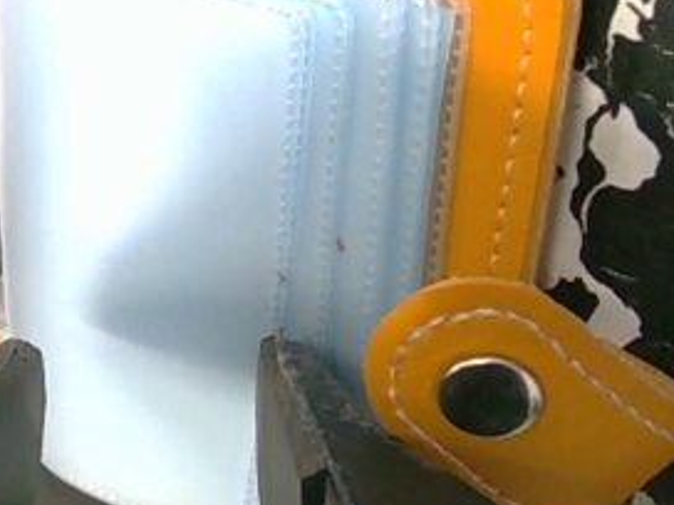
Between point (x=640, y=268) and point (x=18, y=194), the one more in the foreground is point (x=640, y=268).
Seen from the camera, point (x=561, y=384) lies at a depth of 0.121 metres.
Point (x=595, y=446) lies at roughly 0.122 metres from the camera.
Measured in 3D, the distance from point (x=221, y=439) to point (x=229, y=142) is 0.049 metres.
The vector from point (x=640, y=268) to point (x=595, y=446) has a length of 0.020 metres.
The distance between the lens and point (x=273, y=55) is 0.126 metres.
